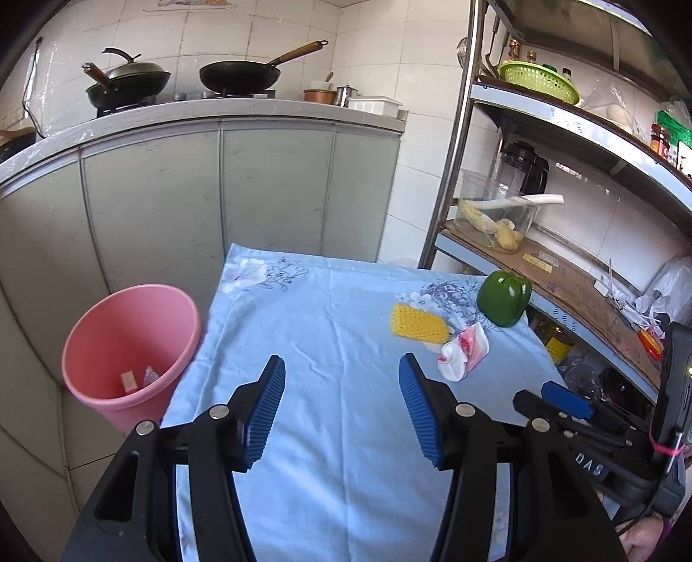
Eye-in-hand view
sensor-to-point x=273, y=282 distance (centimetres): 39.1
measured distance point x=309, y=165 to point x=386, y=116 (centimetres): 40.0
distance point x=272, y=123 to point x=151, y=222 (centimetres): 44.2
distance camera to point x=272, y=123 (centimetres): 64.4
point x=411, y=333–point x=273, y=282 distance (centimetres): 21.3
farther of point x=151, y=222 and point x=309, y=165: point x=309, y=165
